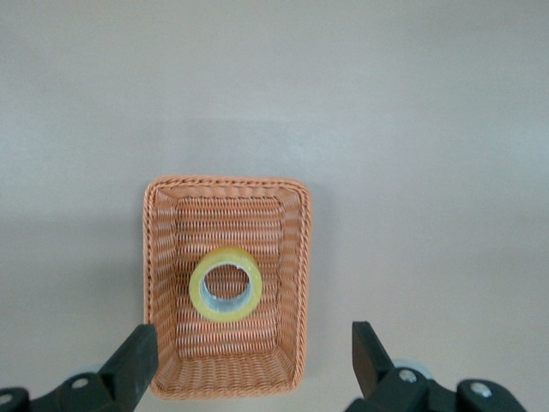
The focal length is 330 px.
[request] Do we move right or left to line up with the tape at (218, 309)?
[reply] To bring the tool in line with the tape at (218, 309), nudge it left.
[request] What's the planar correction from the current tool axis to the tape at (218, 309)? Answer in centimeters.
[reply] Aligning the claw with the tape at (218, 309) in gripper coordinates takes 7.8 cm left and 14.2 cm down.
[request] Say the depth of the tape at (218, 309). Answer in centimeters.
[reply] The distance between the lens and the tape at (218, 309) is 52.3 cm.
